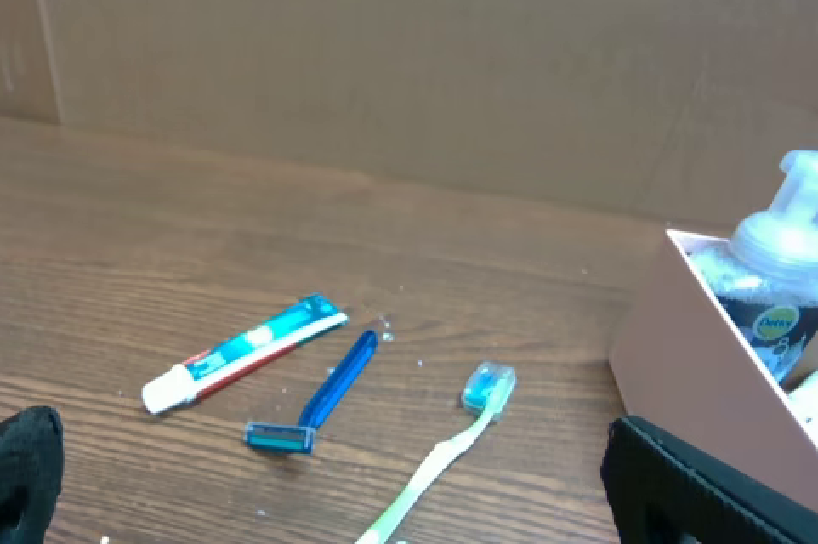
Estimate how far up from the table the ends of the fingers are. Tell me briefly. The tips are 165 mm up.
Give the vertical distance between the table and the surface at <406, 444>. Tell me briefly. Its height is 0 mm.
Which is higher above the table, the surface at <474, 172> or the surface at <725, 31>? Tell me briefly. The surface at <725, 31> is higher.
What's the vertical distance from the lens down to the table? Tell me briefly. The camera is at 242 mm.
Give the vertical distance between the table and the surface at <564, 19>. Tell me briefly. It's 184 mm up.
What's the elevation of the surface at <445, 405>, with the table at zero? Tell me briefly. It's 0 mm up.
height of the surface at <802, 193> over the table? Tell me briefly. Its height is 149 mm.
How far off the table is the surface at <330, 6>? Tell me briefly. Its height is 169 mm.
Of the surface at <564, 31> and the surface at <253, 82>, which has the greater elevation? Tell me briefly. It's the surface at <564, 31>.
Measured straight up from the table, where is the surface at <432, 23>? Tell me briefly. Its height is 165 mm.
